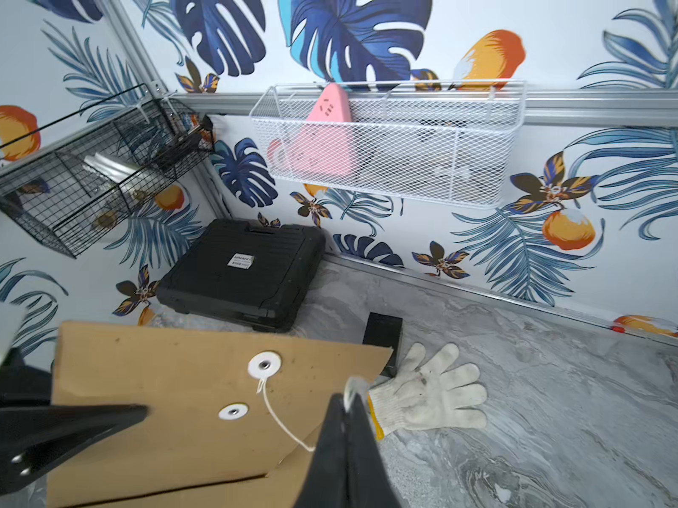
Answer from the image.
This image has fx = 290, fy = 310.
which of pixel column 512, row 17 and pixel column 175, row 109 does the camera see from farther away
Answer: pixel column 175, row 109
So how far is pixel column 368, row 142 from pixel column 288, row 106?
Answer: 8.5 inches
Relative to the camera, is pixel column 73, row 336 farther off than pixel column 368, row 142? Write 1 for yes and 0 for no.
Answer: 0
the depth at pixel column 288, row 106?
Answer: 20.4 inches
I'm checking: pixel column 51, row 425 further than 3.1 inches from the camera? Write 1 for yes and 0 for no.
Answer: 1
